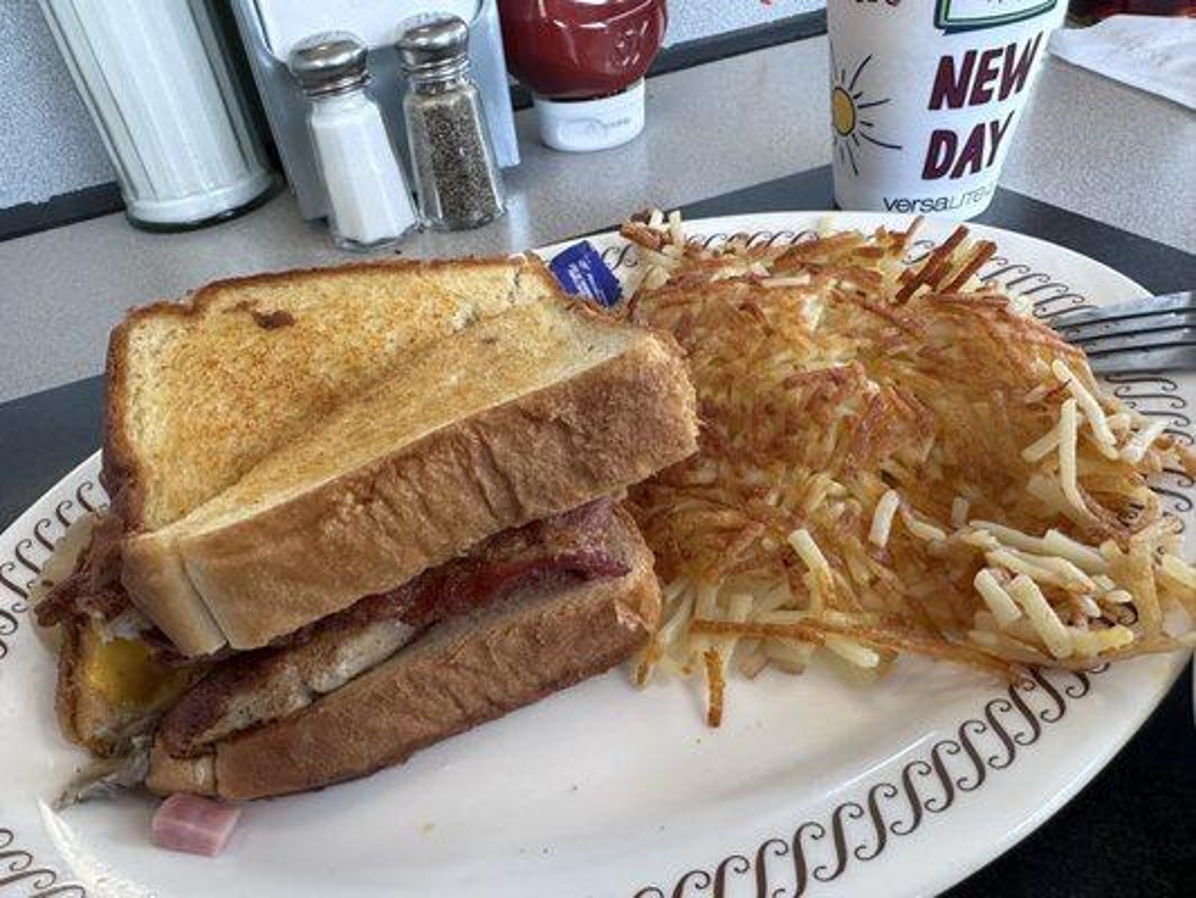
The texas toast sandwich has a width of 4.3 in.
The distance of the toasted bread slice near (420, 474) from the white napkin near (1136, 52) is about 17.4 in.
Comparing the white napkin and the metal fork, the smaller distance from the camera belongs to the metal fork.
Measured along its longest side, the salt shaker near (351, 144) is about 3.1 in.
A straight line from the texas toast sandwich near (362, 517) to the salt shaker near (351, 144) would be 9.8 in long.
